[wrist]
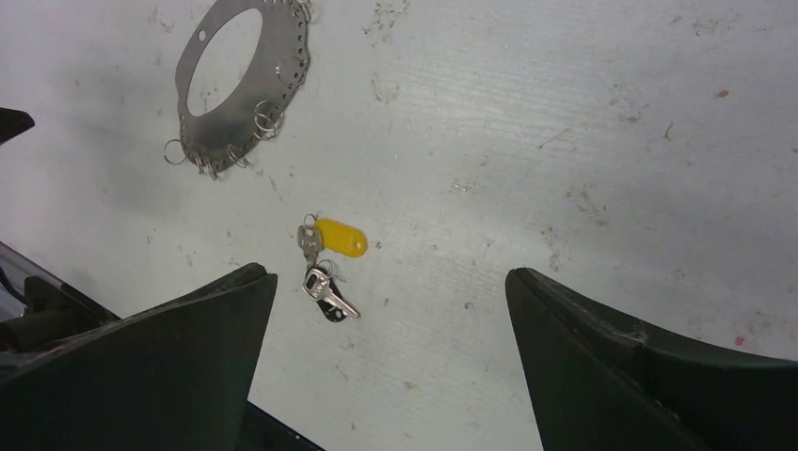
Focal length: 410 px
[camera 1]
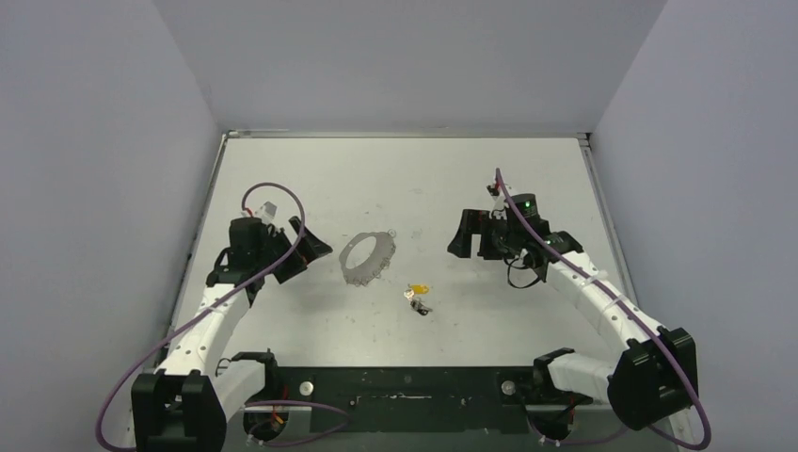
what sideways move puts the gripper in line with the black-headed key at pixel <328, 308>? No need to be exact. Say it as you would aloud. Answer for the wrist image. Left: two inches.
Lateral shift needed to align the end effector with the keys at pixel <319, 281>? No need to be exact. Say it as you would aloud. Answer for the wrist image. Left: two inches.
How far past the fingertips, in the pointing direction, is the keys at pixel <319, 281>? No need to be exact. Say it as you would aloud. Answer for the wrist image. Four inches.
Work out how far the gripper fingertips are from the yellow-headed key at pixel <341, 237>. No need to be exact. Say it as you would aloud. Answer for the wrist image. Seven inches.
